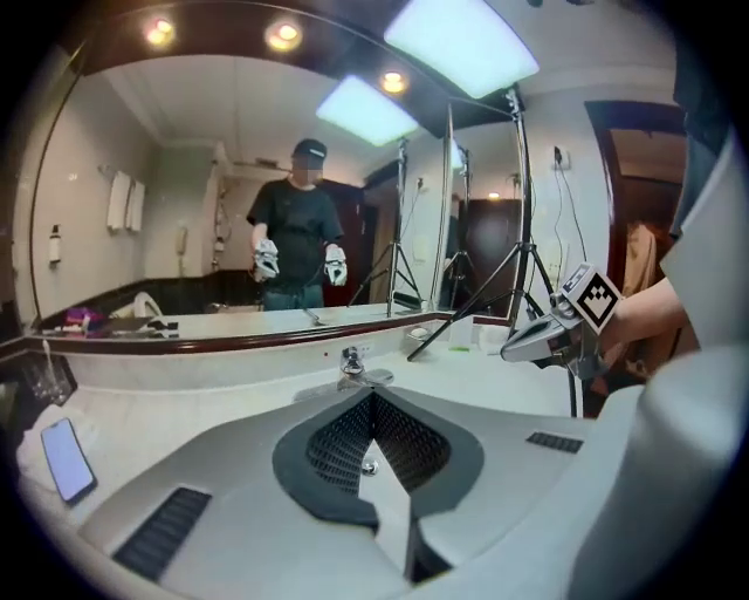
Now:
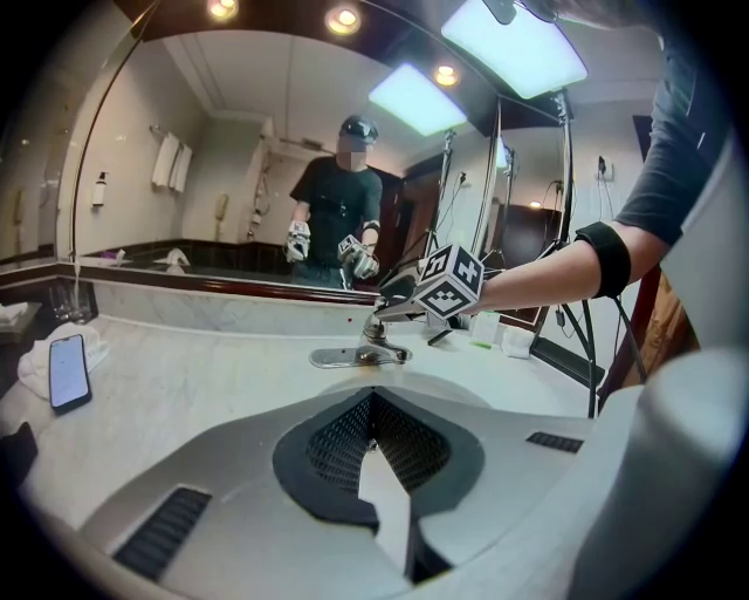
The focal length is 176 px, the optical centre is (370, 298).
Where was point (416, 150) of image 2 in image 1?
[372, 159]
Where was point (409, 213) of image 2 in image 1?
[373, 219]
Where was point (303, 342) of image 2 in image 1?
[284, 385]
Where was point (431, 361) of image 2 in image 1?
[412, 377]
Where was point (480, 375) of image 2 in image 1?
[462, 382]
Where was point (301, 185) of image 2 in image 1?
[260, 208]
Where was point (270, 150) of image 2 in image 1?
[225, 174]
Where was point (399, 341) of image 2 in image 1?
[378, 364]
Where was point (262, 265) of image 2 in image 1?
[231, 293]
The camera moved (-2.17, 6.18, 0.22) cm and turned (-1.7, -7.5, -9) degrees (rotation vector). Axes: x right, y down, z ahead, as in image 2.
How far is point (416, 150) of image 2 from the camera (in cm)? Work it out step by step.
In image 1: (372, 159)
Lens distortion: too large to triangulate
Depth ≈ 145.8 cm
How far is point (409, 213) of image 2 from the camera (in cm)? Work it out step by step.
In image 1: (373, 219)
Lens distortion: small
Corrected for the turn = (373, 219) rotated by (1.7, 7.5, 9) degrees = (410, 215)
Disparity in y = 215 − 213 = 2 px, too small to triangulate
Depth ≈ 202.1 cm
